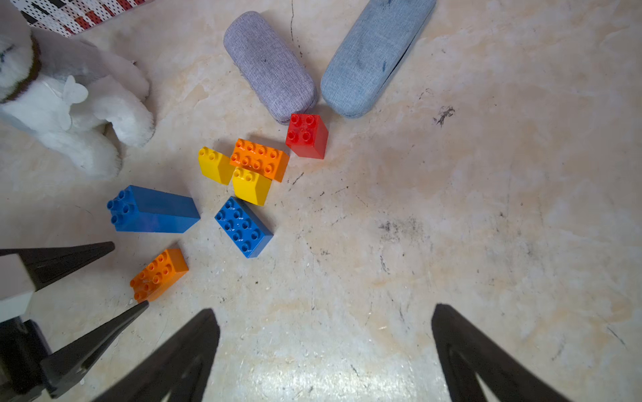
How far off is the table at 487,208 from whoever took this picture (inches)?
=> 8.4
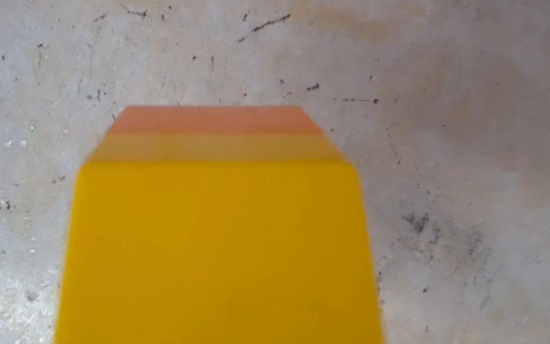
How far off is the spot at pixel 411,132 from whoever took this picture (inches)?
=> 8.7
